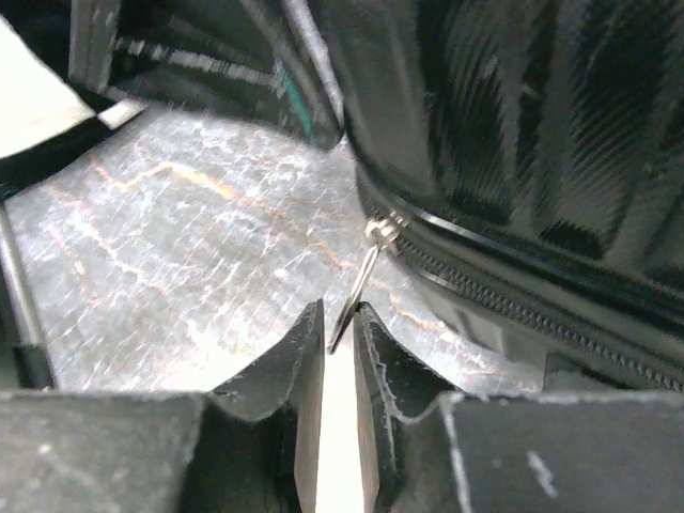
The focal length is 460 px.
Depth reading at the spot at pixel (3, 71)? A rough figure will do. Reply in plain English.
From where the picture was taken, the spot at pixel (3, 71) is about 13 inches away.
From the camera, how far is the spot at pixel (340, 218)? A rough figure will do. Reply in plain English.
The depth of the spot at pixel (340, 218) is 12 inches.
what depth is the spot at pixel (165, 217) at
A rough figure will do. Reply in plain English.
From the viewpoint of this photo, the spot at pixel (165, 217) is 13 inches away.
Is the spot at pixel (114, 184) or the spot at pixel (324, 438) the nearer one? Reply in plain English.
Between the spot at pixel (114, 184) and the spot at pixel (324, 438), the one more in the foreground is the spot at pixel (324, 438).
